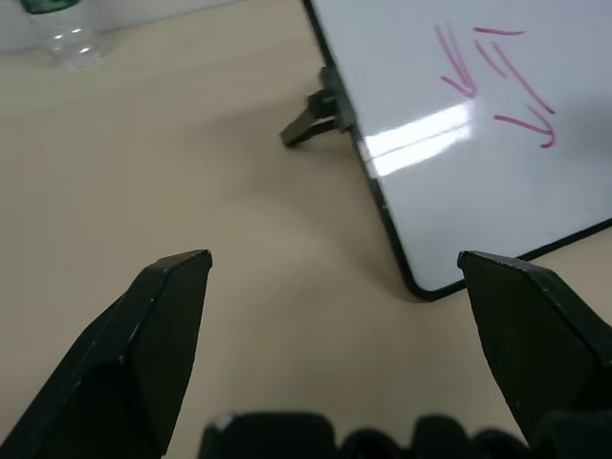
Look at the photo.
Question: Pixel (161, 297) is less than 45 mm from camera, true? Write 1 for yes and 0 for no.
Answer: 0

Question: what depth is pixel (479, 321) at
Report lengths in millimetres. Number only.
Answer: 94

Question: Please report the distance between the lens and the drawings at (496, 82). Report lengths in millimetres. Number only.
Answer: 204

